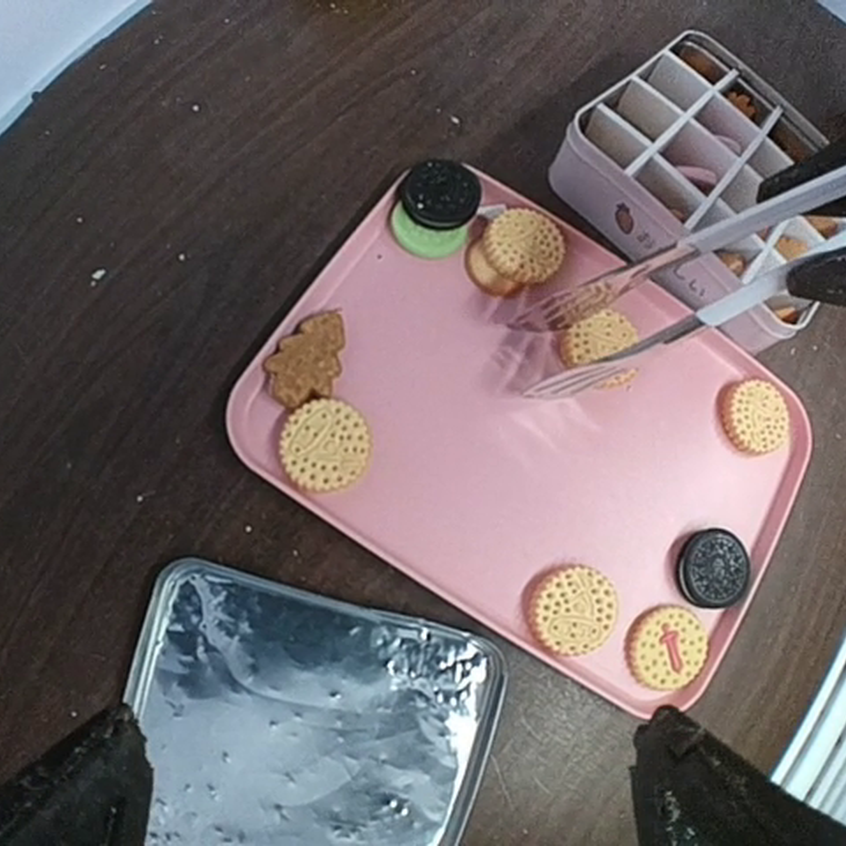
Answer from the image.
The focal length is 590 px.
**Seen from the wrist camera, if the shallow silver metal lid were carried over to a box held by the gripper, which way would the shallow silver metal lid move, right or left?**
Right

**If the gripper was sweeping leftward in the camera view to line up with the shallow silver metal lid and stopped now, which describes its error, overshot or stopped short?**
Stopped short

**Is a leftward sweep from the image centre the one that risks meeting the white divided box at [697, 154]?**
No

